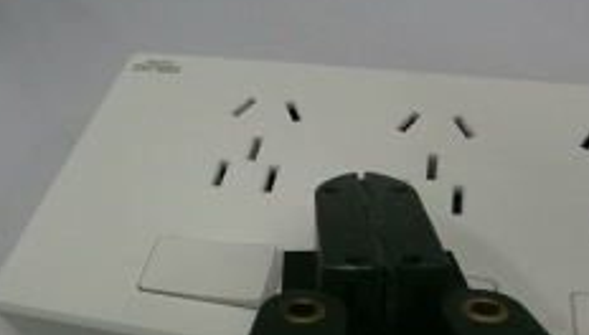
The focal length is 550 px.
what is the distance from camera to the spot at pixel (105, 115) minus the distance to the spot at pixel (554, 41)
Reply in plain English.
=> Something like -3.7 centimetres.
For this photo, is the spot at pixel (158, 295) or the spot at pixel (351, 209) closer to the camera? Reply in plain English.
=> the spot at pixel (351, 209)
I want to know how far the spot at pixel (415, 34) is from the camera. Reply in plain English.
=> I'd estimate 20.1 centimetres.
